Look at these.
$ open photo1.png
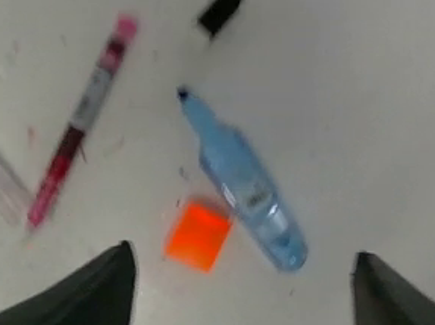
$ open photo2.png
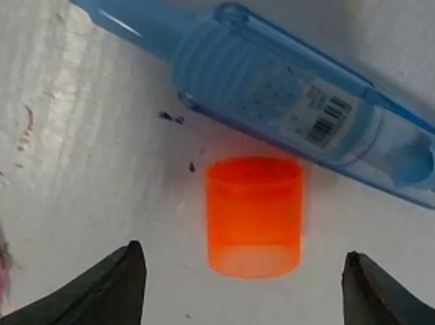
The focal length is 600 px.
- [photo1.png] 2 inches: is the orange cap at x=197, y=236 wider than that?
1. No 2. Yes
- 1
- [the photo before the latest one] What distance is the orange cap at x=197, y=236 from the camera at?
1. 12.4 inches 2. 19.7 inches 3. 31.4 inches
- 1
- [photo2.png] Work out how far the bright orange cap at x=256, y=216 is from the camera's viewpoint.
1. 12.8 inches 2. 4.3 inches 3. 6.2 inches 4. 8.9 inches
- 3
